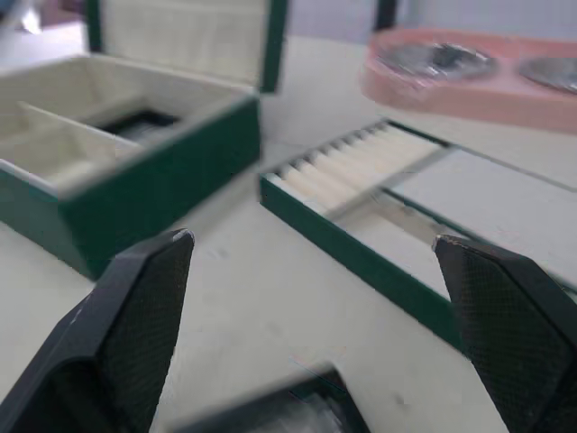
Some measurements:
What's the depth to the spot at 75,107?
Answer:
About 15 inches.
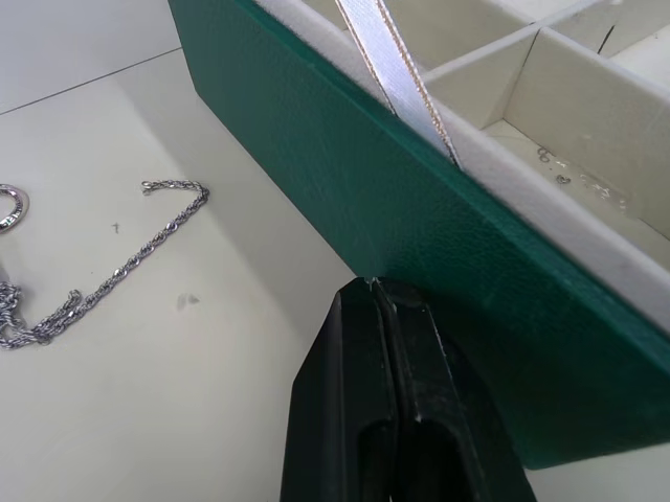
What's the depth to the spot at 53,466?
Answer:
About 4 inches.
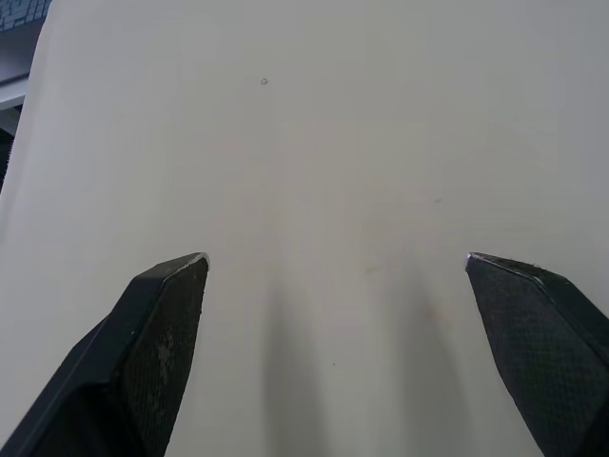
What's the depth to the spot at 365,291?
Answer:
About 5 inches.
